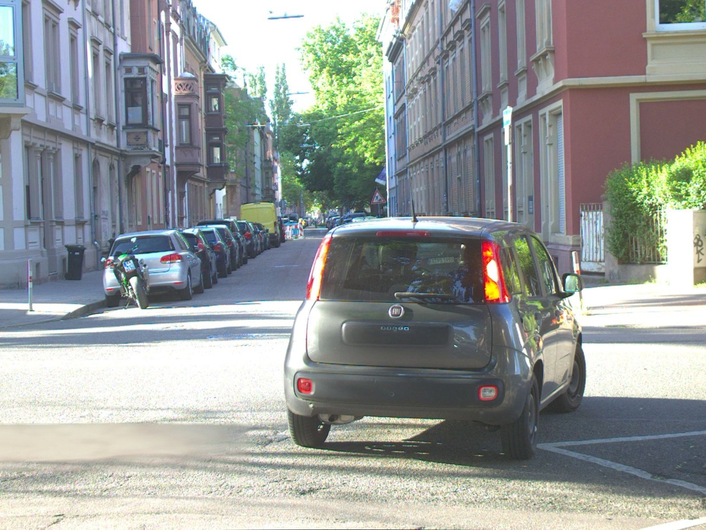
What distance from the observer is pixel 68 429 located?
11.2m

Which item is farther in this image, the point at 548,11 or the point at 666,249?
the point at 548,11

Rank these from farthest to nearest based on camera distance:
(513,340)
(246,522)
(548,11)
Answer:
1. (548,11)
2. (513,340)
3. (246,522)

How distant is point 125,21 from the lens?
52398 mm

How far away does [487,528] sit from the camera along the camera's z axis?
7.53 m

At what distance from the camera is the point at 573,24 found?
31.1 metres

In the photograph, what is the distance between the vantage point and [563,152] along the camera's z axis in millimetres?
33098

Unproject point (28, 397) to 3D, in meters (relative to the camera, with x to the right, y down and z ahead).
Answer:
(-2.82, 1.14, 13.14)

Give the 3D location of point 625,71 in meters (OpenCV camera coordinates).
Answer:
(5.41, -3.81, 30.05)

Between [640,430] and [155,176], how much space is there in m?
49.3

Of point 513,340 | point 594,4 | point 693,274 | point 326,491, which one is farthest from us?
point 594,4

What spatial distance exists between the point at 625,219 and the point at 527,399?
20074 mm

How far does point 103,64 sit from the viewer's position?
47.0m

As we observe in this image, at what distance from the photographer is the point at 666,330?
757 inches

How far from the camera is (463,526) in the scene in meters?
7.49

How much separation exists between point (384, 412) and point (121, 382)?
5265 mm

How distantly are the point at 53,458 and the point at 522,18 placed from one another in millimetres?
31323

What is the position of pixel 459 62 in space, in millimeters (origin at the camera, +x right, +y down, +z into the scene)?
(4102, -7762, 58227)

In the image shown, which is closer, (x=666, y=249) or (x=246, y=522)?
(x=246, y=522)

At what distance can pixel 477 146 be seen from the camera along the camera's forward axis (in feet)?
170

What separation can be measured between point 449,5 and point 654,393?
5119cm

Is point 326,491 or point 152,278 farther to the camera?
point 152,278

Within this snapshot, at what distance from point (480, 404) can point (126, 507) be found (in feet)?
7.75
